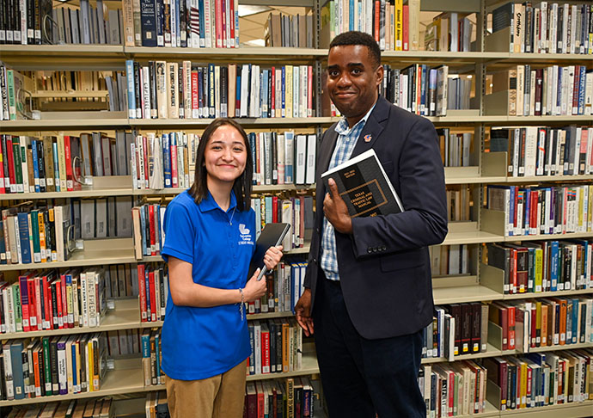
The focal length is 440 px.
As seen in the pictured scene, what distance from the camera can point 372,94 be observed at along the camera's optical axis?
1646 mm

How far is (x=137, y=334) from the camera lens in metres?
2.66

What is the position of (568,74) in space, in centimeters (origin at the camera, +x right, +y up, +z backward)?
(162, 80, -264)

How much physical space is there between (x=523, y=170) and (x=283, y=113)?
147cm

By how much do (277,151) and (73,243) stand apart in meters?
1.23

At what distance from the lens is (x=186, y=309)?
161 cm

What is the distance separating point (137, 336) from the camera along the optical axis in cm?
266

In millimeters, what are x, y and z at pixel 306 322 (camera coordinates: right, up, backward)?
(44, -498, -1950)

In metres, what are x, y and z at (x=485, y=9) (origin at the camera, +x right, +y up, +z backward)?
(1.15, 1.22, -2.70)

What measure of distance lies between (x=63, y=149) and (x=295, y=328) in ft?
5.15

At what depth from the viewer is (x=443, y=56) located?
2.51m

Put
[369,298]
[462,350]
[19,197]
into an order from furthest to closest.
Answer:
[462,350]
[19,197]
[369,298]

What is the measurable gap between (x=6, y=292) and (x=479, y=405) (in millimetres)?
2756

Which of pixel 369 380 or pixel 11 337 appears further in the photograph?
pixel 11 337

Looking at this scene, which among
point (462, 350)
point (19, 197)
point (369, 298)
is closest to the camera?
point (369, 298)

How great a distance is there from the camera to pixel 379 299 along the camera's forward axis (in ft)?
5.15

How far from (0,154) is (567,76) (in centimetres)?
317

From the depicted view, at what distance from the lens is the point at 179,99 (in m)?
2.31

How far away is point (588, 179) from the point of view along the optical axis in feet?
9.05

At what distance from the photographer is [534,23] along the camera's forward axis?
8.47 ft

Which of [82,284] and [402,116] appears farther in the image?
[82,284]

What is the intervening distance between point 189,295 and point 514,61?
2.44m
